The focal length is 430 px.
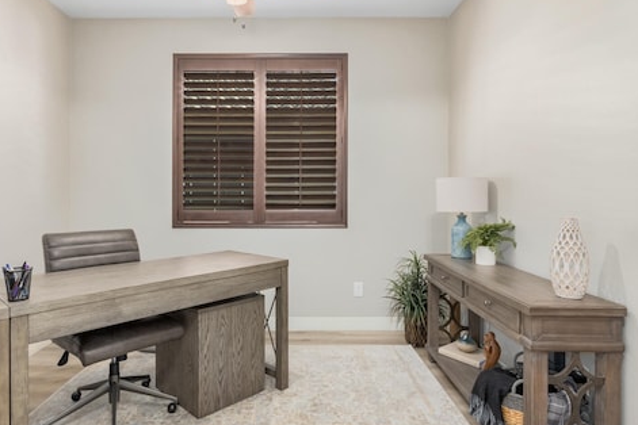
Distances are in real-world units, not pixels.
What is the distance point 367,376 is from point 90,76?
345 cm

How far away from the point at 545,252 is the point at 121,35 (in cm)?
378

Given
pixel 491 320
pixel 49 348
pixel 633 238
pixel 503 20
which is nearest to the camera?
pixel 633 238

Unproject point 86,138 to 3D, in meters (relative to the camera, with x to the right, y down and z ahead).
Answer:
(-2.13, -0.68, 3.81)

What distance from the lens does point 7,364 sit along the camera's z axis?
1.62 metres

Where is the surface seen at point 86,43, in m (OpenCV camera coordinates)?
(-2.13, -1.54, 3.75)

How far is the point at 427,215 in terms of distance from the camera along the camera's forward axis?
398cm

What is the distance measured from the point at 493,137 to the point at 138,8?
306 cm

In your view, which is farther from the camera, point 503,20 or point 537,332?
point 503,20

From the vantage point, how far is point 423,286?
12.0 feet

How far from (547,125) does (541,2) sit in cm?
70

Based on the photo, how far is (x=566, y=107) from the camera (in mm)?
2222

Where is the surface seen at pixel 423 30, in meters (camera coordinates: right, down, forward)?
(0.95, -1.66, 3.88)

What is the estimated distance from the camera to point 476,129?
11.0ft

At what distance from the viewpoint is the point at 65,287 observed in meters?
1.95

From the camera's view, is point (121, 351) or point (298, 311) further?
point (298, 311)

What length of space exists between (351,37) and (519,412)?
10.3ft

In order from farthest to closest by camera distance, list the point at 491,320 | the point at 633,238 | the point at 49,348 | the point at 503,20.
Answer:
the point at 49,348 > the point at 503,20 > the point at 491,320 > the point at 633,238

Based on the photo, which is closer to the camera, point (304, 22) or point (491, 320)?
point (491, 320)

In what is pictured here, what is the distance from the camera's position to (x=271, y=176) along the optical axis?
389cm

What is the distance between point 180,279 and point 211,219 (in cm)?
174

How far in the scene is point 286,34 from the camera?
382cm

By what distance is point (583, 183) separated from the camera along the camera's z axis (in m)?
2.12
